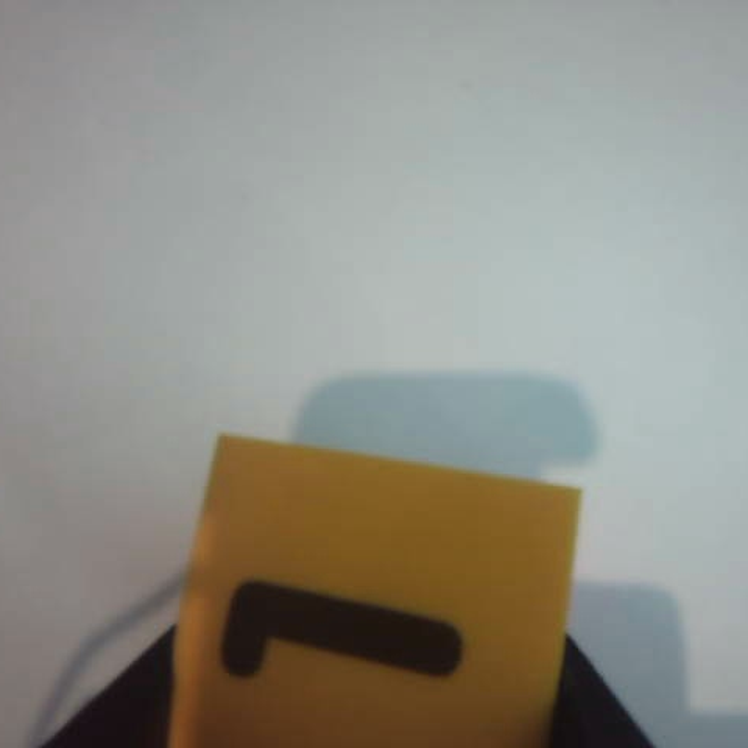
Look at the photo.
Question: how far the yellow block seen at (374, 603) from gripper fingers
Answer: 0.9 centimetres

